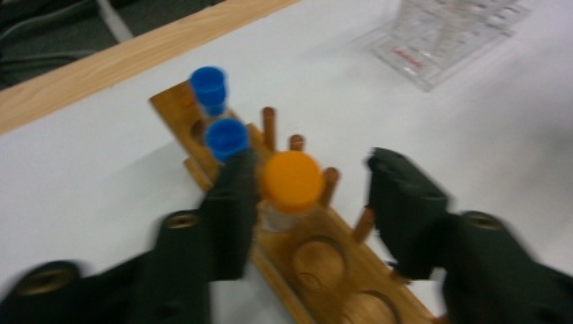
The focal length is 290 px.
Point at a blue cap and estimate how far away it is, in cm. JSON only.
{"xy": [226, 134], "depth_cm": 11.4}
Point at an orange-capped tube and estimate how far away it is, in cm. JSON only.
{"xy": [291, 181], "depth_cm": 9.9}
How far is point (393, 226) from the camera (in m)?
0.08
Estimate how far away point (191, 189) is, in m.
0.24
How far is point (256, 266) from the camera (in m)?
0.20
